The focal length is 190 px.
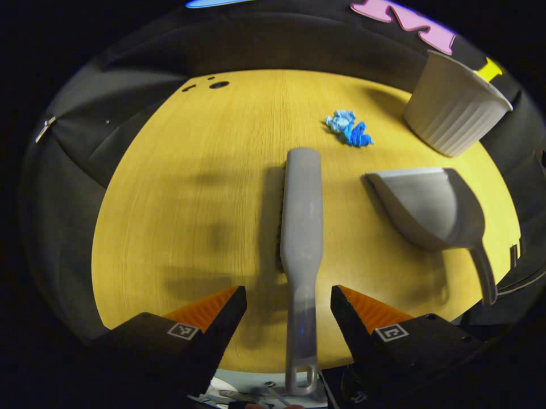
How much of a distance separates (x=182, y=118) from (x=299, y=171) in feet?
0.972

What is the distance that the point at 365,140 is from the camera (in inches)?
9.27

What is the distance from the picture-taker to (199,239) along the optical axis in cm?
19.0

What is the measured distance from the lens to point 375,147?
25.1 centimetres

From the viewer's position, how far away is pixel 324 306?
0.154 m

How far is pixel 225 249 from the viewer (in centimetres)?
18.5

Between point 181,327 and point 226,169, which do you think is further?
point 226,169

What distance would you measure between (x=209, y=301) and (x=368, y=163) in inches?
10.65

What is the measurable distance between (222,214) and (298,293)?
0.427 feet

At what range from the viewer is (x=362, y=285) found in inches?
6.31

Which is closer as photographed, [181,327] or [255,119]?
[181,327]

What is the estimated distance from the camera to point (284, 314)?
15.1 centimetres

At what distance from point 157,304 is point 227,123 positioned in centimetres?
32.2

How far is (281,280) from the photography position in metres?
0.168

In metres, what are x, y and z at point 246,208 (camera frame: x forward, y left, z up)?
(0.207, 0.030, -0.005)

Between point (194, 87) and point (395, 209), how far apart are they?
0.568 metres

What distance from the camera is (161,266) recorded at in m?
0.175

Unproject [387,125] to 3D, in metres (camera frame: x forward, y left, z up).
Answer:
(0.283, -0.227, 0.185)

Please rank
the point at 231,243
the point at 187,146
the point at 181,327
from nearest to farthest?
1. the point at 181,327
2. the point at 231,243
3. the point at 187,146

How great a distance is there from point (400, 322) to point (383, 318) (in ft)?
0.047

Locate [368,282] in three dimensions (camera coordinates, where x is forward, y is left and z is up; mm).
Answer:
(161, -102, -96)

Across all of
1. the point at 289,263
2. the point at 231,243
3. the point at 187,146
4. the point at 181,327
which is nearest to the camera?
the point at 181,327
